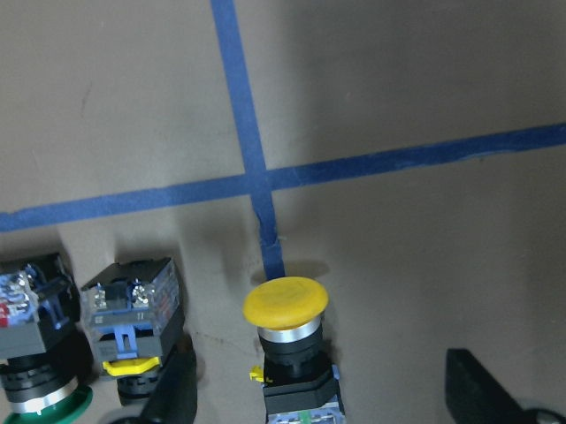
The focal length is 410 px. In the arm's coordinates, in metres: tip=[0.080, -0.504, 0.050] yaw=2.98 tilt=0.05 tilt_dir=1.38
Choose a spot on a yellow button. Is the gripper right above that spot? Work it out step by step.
Yellow button: at (284, 304)
Going straight down, the gripper lands at: (314, 338)
Error right in the image: about -0.013 m
Error up in the image: about 0.015 m
Image right, in the arm's axes = (cos(yaw), sin(yaw)) = (cos(2.98), sin(2.98)) = (-0.987, 0.161)
Image up, in the arm's axes = (-sin(yaw), cos(yaw)) = (-0.161, -0.987)
Move = error right * image right + error up * image up = -0.013 * (-0.987, 0.161) + 0.015 * (-0.161, -0.987) = (0.010, -0.017) m
Goal = tip + move = (0.080, -0.504) + (0.010, -0.017) = (0.090, -0.521) m
Distance to move = sqrt(0.010^2 + (-0.017)^2) = 0.01972 m
Lined up (within 0.02 m)? 0.01972 < 0.02, so yes
